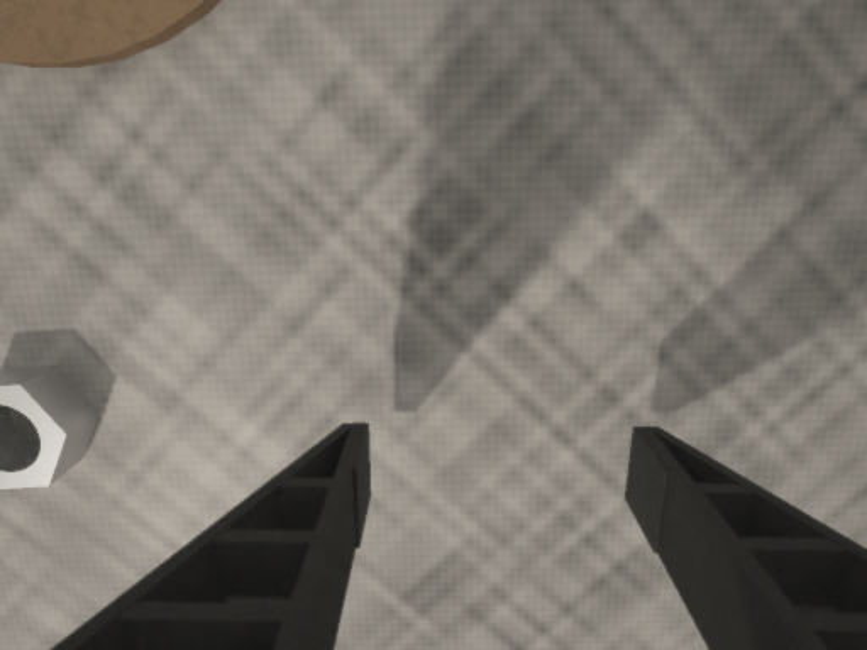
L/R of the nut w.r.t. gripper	left
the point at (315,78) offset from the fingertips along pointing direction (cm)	1.5
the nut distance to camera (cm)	9.7
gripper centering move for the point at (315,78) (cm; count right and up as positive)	-3.0, 6.1
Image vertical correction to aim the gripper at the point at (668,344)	up
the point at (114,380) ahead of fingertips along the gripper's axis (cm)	1.4
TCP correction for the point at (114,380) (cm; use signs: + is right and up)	-7.1, 0.9
